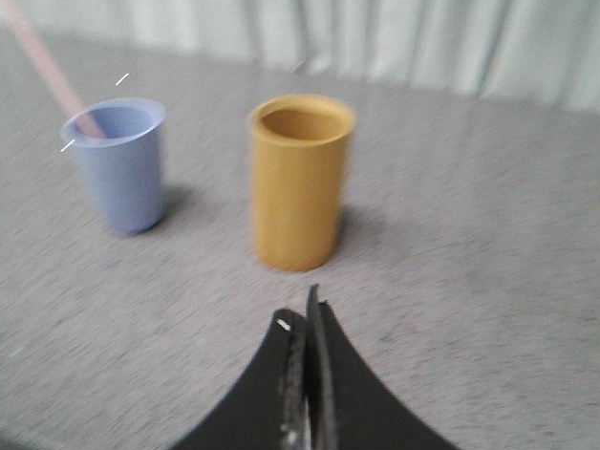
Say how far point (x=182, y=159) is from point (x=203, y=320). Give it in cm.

25.6 cm.

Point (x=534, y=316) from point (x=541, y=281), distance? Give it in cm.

4.6 cm.

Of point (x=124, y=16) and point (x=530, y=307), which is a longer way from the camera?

Point (x=124, y=16).

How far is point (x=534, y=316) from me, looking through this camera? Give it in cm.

39.3 cm.

